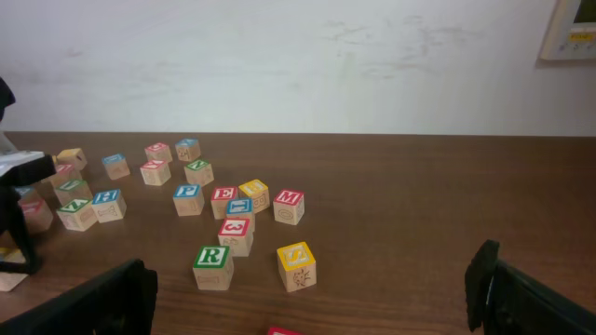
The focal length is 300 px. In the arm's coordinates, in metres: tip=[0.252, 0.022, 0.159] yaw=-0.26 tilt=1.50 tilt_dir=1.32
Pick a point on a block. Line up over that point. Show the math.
Block: at (296, 264)
Spot straight below the gripper: below the image
Error right in the image ~ -0.009 m
Error up in the image ~ 0.138 m
Image right, in the arm's axes = (cos(yaw), sin(yaw)) = (cos(-0.26), sin(-0.26)) = (0.966, -0.257)
Image up, in the arm's axes = (-sin(yaw), cos(yaw)) = (0.257, 0.966)
Move = error right * image right + error up * image up = -0.009 * (0.966, -0.257) + 0.138 * (0.257, 0.966) = (0.027, 0.136) m
Target = tip + move = (0.252, 0.022) + (0.027, 0.136) = (0.279, 0.158) m
Distance to move = sqrt(0.027**2 + 0.136**2) = 0.139 m
Lined up before the move (within 0.02 m)? 0.139 >= 0.02, so no
